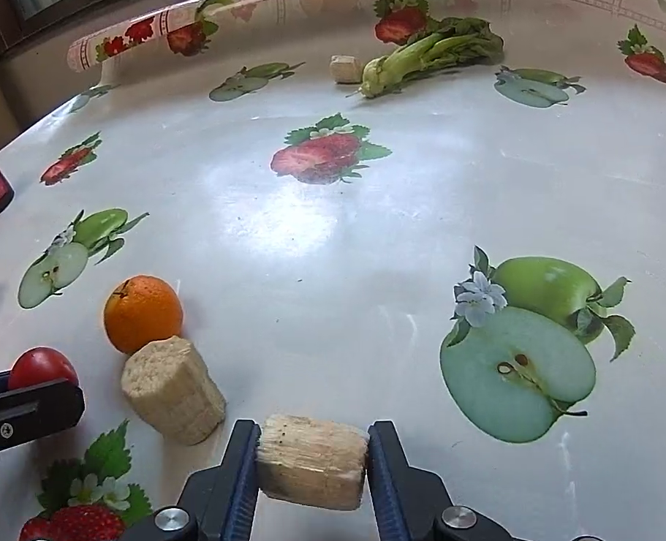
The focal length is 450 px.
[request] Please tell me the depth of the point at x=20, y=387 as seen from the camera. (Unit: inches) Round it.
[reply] approximately 6 inches
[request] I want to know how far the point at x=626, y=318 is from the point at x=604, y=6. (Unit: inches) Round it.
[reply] approximately 16 inches
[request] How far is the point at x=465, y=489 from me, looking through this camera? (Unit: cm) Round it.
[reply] approximately 12 centimetres
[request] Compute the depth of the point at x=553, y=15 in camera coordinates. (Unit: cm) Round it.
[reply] approximately 38 centimetres
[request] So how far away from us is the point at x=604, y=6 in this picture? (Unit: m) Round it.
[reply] approximately 0.35 metres
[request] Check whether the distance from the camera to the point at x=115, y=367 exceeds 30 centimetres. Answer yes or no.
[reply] no
